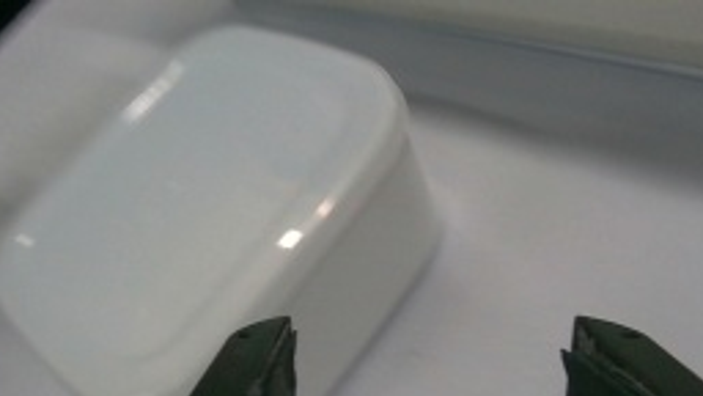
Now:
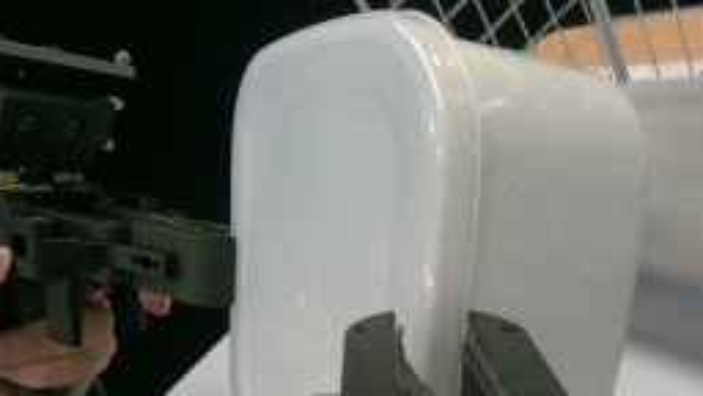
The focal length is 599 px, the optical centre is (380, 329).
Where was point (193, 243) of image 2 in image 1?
moved
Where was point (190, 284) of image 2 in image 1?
moved
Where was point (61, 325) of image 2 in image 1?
out of view
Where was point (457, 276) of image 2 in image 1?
moved
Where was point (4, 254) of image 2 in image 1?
out of view
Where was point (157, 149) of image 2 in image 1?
out of view
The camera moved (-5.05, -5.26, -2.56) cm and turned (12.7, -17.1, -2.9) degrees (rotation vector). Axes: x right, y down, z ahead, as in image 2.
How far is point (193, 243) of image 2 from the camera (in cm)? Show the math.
Match in image 1: it moved, so can't triangulate
Depth by eye ≈ 18.7 cm
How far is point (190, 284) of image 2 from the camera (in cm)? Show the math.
Match in image 1: it moved, so can't triangulate
Depth by eye ≈ 19.1 cm
